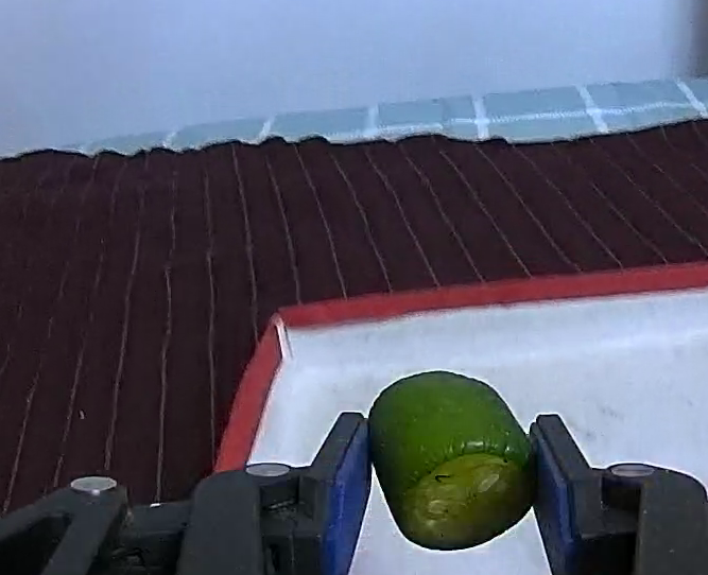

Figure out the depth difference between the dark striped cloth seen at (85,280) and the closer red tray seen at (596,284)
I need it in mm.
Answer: Roughly 133 millimeters.
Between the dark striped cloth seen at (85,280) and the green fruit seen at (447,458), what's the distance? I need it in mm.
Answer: Roughly 395 millimeters.
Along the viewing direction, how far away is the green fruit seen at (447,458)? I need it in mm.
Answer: Roughly 130 millimeters.
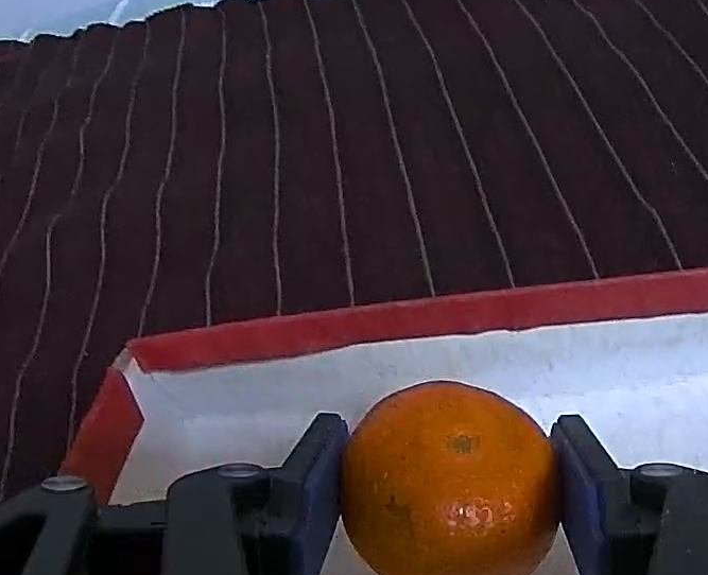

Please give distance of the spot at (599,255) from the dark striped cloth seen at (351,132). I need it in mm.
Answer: Roughly 121 millimeters.
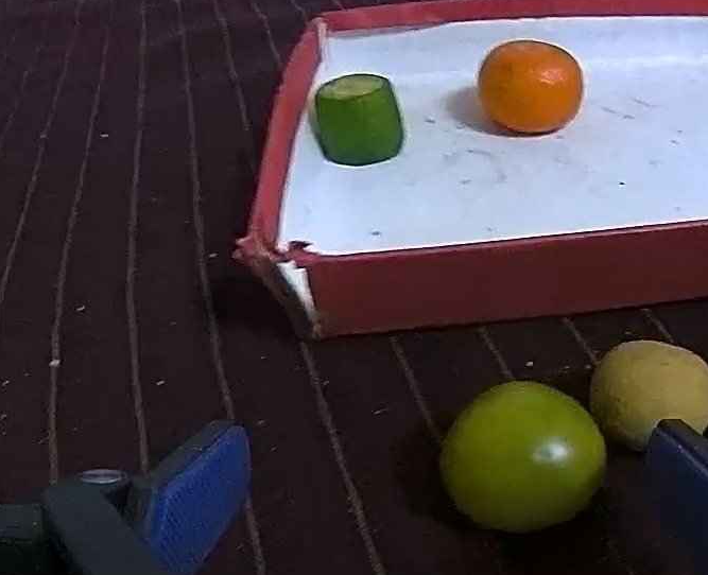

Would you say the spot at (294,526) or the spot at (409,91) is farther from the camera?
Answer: The spot at (409,91).
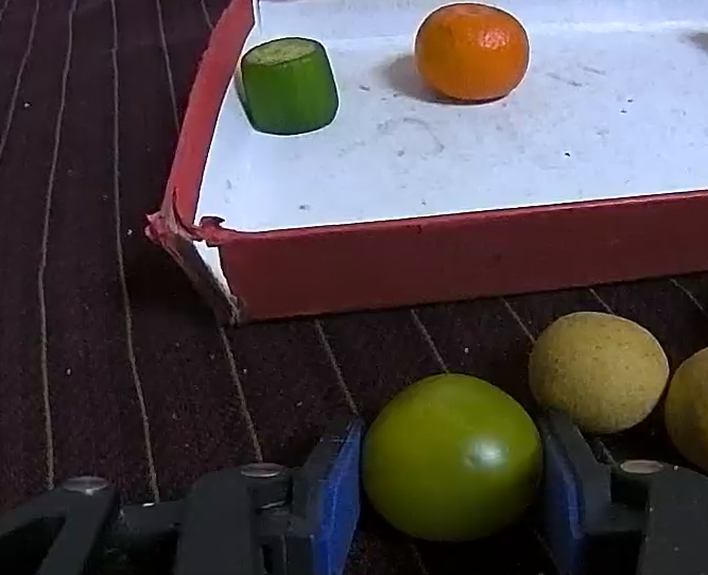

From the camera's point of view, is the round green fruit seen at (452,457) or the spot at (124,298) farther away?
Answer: The spot at (124,298).
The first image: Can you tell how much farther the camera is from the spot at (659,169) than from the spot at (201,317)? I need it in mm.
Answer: Roughly 72 millimeters.
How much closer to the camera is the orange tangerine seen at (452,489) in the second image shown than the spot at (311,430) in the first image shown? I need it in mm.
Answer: 216 millimeters.
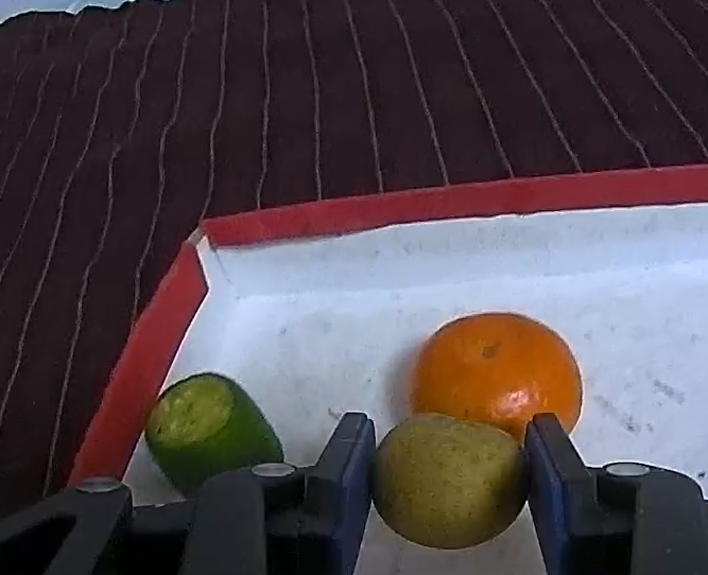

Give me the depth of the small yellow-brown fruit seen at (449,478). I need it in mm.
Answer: Roughly 131 millimeters.
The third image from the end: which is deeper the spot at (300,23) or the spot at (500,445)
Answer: The spot at (300,23).
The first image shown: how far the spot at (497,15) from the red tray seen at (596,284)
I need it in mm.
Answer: Roughly 598 millimeters.
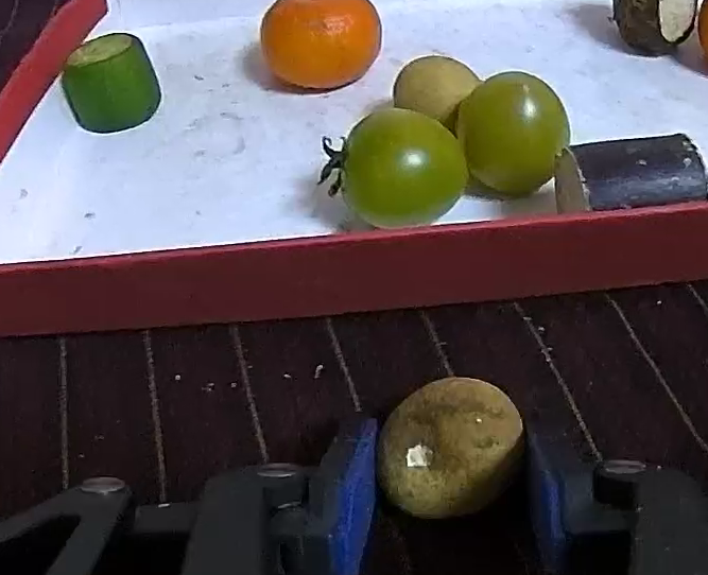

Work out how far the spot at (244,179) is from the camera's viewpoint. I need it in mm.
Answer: Roughly 250 millimeters.
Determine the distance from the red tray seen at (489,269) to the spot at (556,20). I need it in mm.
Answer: Roughly 164 millimeters.
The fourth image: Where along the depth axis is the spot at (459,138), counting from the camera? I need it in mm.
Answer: Roughly 273 millimeters.
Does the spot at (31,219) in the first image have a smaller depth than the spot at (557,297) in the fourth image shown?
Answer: No.
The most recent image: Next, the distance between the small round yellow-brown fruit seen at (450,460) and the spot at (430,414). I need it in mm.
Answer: Roughly 10 millimeters.
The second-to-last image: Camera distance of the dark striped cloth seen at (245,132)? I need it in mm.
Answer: Roughly 358 millimeters.
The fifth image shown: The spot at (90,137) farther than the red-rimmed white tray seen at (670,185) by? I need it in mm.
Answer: Roughly 176 millimeters.
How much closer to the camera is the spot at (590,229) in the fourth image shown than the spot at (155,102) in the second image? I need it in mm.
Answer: 186 millimeters.
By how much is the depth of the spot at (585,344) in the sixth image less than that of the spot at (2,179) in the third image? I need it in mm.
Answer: 143 millimeters.
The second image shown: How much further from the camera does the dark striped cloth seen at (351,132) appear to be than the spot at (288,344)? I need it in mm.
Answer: Roughly 112 millimeters.
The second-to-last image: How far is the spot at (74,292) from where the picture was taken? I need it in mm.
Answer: Roughly 306 millimeters.
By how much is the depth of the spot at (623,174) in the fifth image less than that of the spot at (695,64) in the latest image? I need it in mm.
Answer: 53 millimeters.
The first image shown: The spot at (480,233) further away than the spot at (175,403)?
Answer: Yes.
